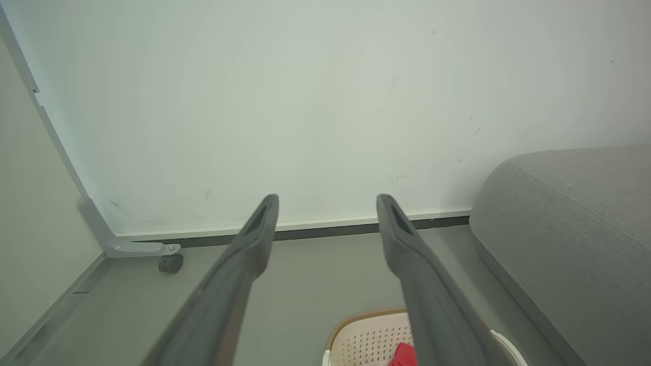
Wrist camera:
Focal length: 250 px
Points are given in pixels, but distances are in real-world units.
pixel [403, 74] to pixel [315, 306] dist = 24.3 inches.
depth of pixel [295, 117] = 24.5 inches.
distance from camera to pixel [452, 61] = 23.5 inches.
